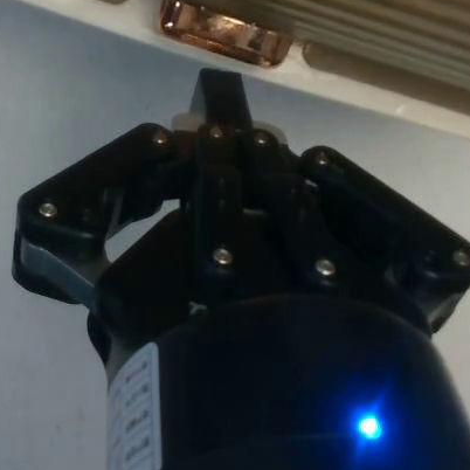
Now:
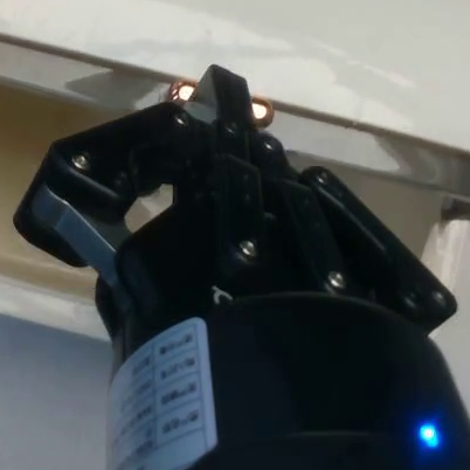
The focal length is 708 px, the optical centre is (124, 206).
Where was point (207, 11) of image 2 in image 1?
out of view
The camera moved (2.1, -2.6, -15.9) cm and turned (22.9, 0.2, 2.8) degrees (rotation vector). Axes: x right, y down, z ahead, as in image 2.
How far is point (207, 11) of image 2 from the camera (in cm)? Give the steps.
Match in image 1: out of view, so can't triangulate
Estimated depth: about 30.1 cm
